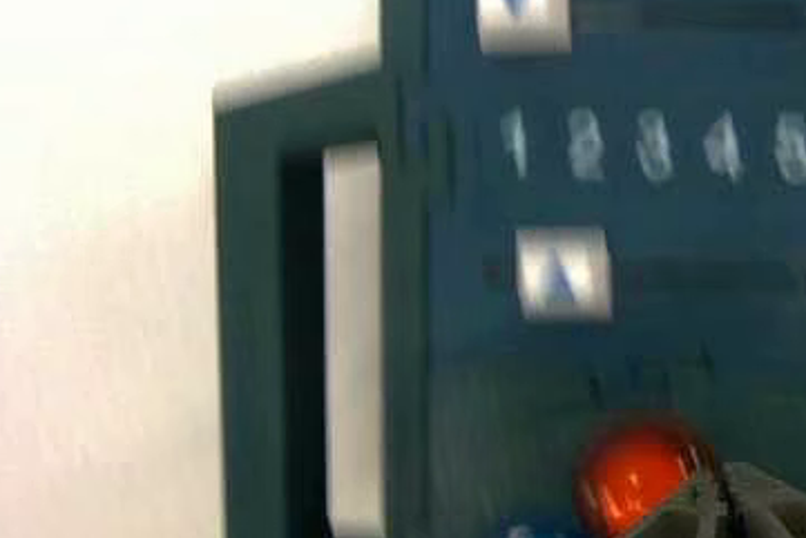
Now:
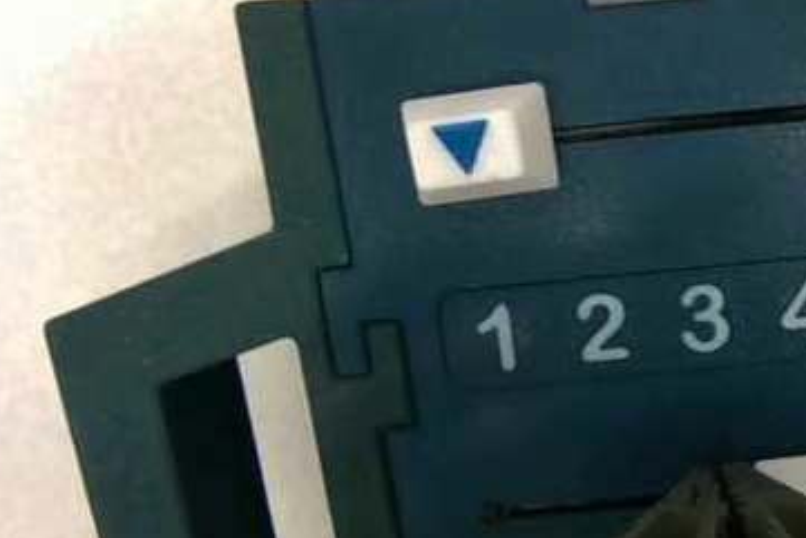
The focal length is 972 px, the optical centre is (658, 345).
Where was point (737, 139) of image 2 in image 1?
[688, 35]
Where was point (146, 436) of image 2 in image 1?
[267, 197]
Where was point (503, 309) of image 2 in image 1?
[521, 133]
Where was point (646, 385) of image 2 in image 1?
[611, 198]
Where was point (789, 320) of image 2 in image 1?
[714, 165]
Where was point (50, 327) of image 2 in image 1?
[218, 114]
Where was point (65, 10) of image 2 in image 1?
out of view
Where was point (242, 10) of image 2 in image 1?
out of view
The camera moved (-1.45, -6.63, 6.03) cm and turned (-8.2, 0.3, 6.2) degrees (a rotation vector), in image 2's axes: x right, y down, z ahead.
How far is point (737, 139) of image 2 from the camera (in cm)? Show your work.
In image 1: (688, 35)
Lens distortion: small
Corrected for the turn = (688, 35) rotated by (8.2, -0.3, -6.2) degrees = (641, -128)
Shift in y = -128 - 139 = -267 px
Pixels from centre = -128 - 345 = -473 px
Depth = (focal length × move down - pixels from centre × move ahead) / shift = (972 × (-6.63) - (-473) × 6.03) / (-267) = (-6444.36 - (-2852.19)) / (-267) = -3592.17 / (-267) = 13.5 cm
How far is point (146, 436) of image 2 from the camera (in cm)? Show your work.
In image 1: (267, 197)
Lens distortion: small
Corrected for the turn = (267, 197) rotated by (8.2, -0.3, -6.2) degrees = (228, 96)
Shift in y = 96 - 436 = -340 px
Pixels from centre = 96 - 345 = -249 px
Depth = (focal length × move down - pixels from centre × move ahead) / shift = (972 × (-6.63) - (-249) × 6.03) / (-340) = (-6444.36 - (-1501.47)) / (-340) = -4942.89 / (-340) = 14.5 cm
